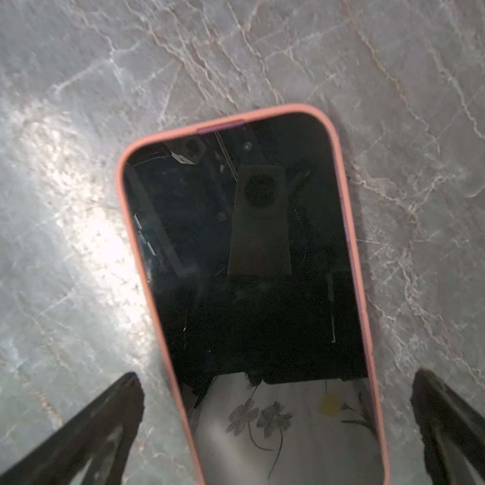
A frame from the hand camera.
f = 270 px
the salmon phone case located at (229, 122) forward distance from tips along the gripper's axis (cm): 4
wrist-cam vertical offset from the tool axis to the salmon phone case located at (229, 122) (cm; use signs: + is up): 8
